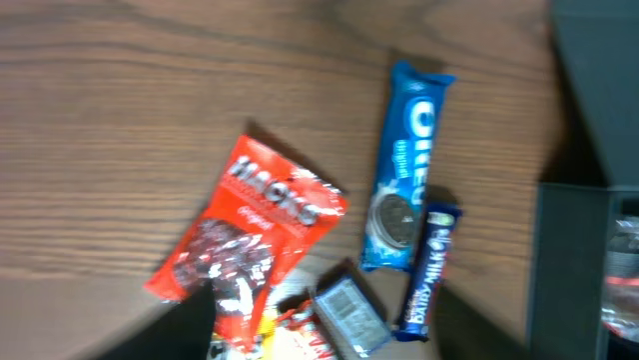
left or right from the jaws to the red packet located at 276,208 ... left
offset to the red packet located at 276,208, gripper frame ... 4.0 cm to the left, then 7.7 cm down, then 17.6 cm forward
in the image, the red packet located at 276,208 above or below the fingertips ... above
